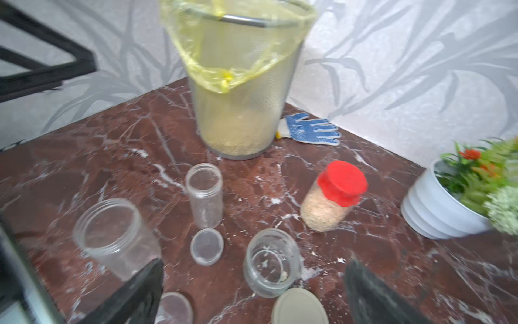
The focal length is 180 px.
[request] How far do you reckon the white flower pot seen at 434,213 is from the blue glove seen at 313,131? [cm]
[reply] 33.0 centimeters
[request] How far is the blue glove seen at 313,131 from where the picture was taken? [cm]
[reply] 57.3 centimeters
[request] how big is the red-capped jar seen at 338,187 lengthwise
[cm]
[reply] 13.4 centimeters
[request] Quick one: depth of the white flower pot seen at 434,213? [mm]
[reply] 338 millimeters
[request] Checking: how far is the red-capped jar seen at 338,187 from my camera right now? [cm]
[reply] 27.7 centimeters
